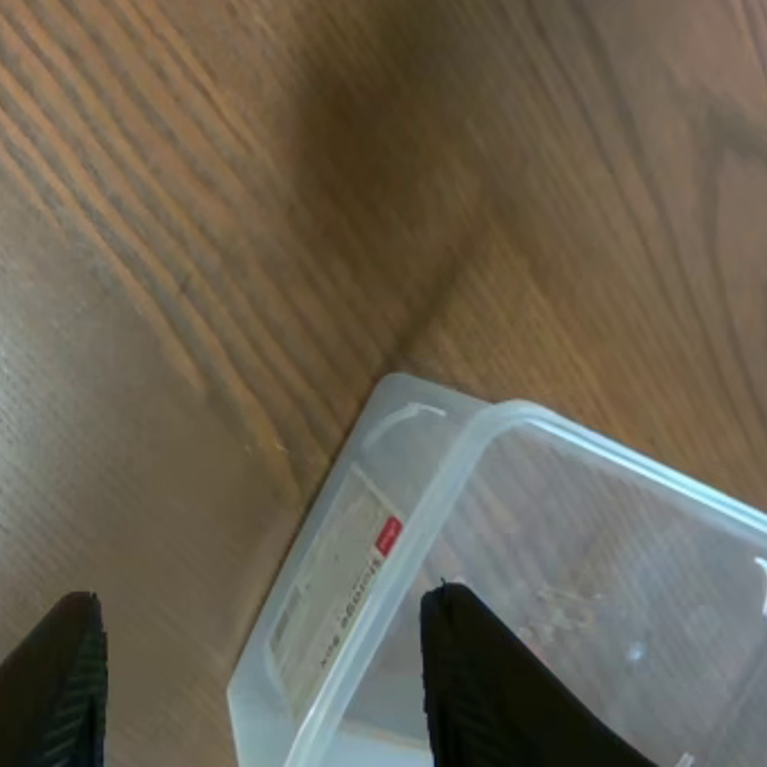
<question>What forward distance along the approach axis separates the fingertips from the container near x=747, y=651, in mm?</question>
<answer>Looks like 224 millimeters.</answer>
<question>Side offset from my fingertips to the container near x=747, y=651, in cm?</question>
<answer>Approximately 25.2 centimeters right.</answer>
